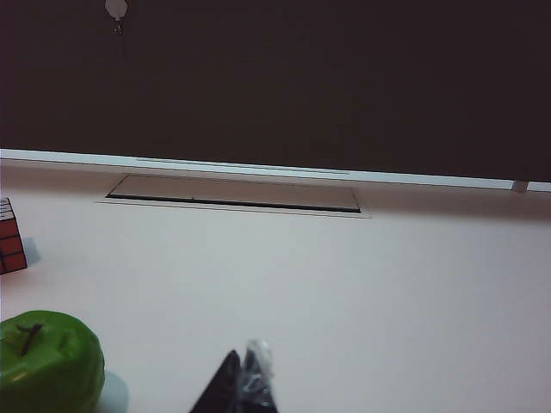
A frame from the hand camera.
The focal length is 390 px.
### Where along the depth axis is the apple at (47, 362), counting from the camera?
~21.5 cm

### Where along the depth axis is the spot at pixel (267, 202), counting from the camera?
~59.4 cm

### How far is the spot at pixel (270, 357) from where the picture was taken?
~31.9 cm

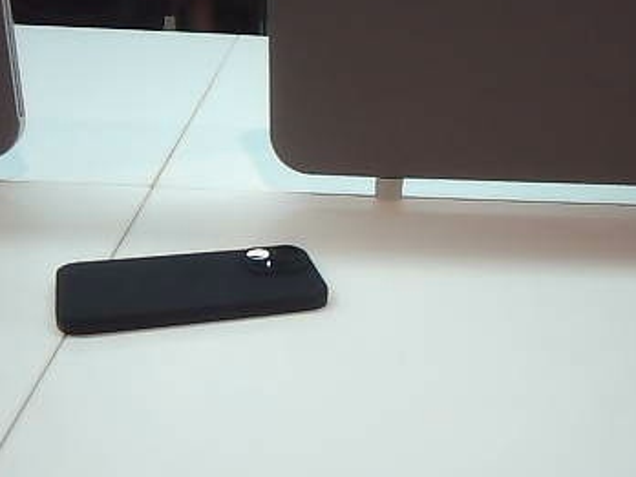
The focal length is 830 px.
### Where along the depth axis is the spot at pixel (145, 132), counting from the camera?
~87.2 cm

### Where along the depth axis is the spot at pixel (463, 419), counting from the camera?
~41.8 cm

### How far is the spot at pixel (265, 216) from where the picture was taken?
~66.7 cm

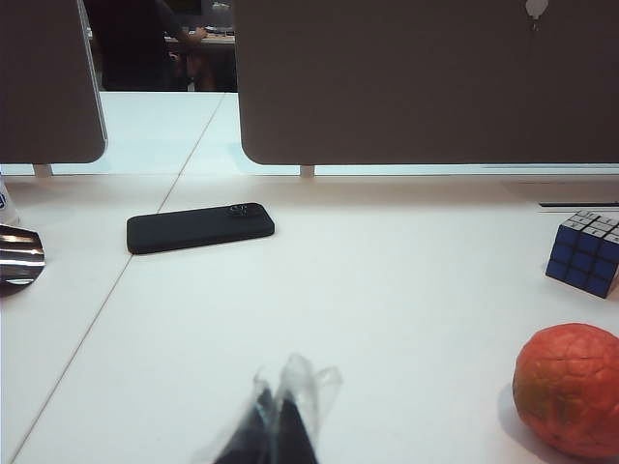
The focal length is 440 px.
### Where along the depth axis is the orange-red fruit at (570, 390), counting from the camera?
~23.9 cm

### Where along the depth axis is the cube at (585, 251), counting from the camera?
~41.8 cm

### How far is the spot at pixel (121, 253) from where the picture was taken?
~47.2 cm

